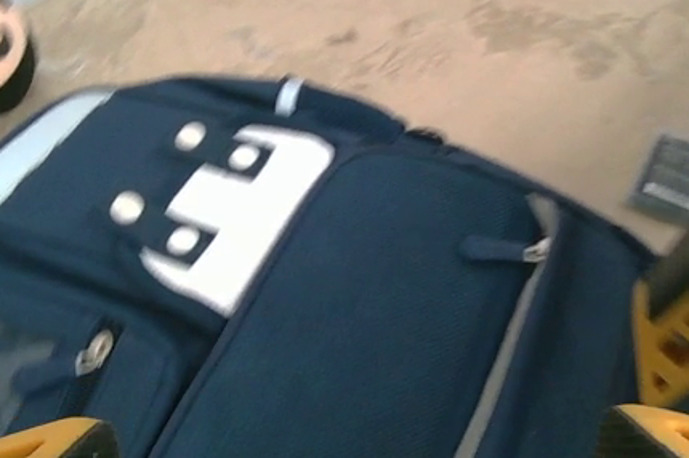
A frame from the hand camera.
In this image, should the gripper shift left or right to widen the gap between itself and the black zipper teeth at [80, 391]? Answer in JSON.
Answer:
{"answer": "right"}
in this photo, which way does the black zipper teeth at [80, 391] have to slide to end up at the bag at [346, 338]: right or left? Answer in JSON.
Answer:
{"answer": "right"}
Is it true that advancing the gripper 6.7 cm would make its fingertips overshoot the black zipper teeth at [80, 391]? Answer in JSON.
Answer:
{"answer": false}
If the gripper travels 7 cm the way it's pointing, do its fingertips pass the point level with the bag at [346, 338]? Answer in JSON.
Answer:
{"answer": false}
